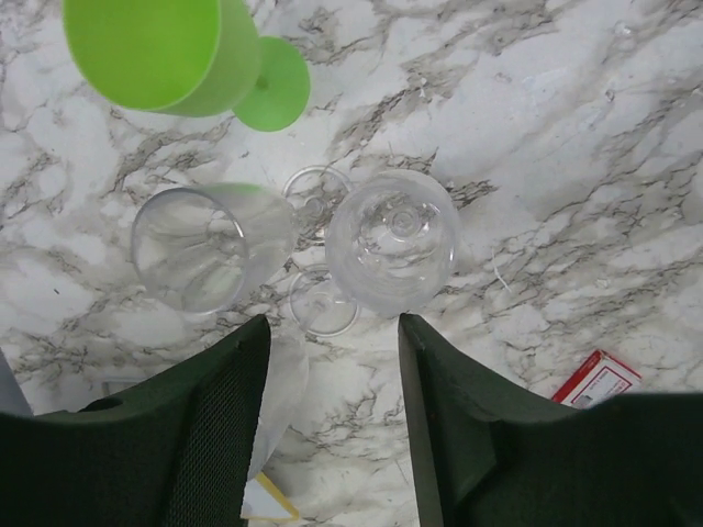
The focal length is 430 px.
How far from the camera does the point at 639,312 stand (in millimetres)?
347

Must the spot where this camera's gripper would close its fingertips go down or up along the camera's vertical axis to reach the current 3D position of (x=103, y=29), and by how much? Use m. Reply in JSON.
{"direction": "up", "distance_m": 0.141}

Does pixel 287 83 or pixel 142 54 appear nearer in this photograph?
pixel 142 54

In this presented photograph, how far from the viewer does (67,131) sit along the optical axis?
1.314 ft

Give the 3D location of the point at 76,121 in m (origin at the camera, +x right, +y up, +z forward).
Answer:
(-0.260, 0.138, 0.397)

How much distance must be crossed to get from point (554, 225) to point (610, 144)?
0.235 ft

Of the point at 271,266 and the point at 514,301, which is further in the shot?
the point at 514,301

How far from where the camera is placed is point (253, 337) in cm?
12.1

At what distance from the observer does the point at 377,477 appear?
16.77 inches

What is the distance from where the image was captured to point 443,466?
0.083m

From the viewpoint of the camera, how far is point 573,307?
14.00 inches

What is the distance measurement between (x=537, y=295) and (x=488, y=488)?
0.327 metres

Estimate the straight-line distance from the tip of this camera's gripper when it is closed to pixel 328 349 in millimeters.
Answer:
261

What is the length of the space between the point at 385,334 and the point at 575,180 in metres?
0.201

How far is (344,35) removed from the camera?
1.113 feet

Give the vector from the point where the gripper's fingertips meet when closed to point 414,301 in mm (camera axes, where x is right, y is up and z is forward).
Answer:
(35, 3, 54)

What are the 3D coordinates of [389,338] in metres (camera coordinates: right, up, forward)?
(0.031, -0.063, 0.390)

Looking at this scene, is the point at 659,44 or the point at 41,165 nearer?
the point at 659,44

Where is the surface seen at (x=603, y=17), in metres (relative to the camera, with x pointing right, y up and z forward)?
(0.178, 0.181, 0.306)

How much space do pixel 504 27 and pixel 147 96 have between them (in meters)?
0.256

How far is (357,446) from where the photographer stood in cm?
42.2

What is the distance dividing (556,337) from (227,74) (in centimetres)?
31.9

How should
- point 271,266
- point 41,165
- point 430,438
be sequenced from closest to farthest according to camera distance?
point 430,438
point 271,266
point 41,165

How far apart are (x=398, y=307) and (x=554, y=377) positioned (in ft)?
0.782

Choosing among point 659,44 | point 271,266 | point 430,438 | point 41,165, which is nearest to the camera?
point 430,438

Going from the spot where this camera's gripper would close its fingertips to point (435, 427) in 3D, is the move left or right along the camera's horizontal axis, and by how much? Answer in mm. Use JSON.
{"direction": "right", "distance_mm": 24}

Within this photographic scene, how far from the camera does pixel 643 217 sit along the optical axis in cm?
33.1
